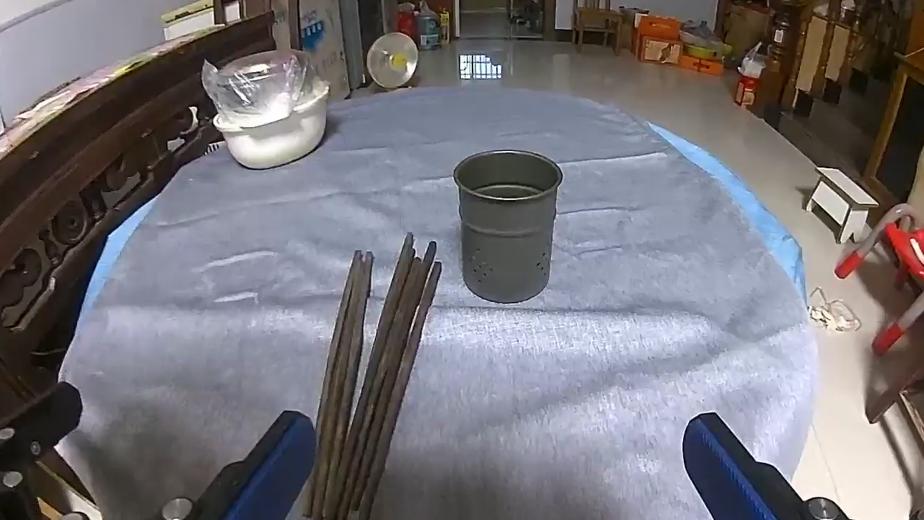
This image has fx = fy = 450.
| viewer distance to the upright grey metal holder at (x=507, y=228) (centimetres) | 32 |
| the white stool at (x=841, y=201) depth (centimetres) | 146 |
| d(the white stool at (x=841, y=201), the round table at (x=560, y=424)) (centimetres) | 192 |
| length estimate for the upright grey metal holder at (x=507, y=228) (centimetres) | 13 |
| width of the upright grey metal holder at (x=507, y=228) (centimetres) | 7 |
